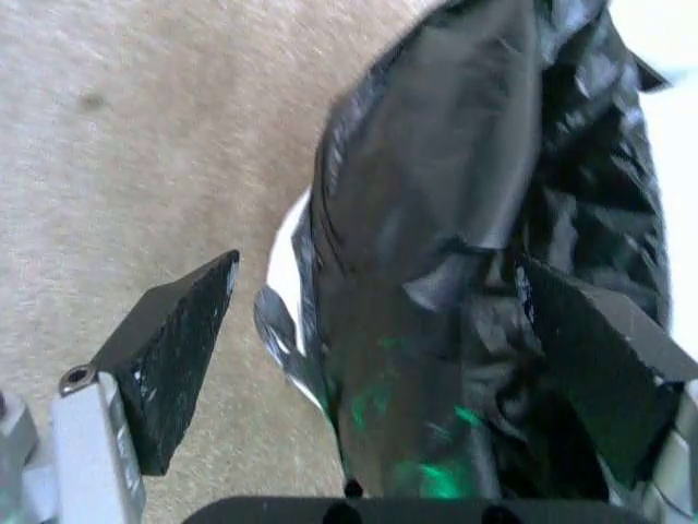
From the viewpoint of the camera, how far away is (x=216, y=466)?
0.35 m

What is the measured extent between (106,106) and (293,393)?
28.4 cm

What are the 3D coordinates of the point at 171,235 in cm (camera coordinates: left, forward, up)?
(17.5, 34.6, 2.3)

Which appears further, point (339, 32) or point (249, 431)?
point (339, 32)

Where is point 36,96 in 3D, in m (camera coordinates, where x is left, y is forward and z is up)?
(0.271, 0.301, 0.110)

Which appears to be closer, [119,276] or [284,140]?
[119,276]

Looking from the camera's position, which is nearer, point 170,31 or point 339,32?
point 170,31

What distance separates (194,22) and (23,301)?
0.25 meters

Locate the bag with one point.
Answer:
(480, 218)

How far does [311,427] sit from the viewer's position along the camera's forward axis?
15.90 inches

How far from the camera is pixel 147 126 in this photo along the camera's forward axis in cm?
34.2

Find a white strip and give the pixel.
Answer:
(287, 262)

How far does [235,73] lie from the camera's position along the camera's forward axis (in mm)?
386

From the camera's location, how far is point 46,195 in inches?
11.83

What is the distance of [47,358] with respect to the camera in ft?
0.96

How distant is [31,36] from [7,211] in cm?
11.6

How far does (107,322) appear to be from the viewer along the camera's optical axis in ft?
1.03

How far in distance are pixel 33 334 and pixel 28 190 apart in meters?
0.09

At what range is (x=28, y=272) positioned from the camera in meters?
0.29
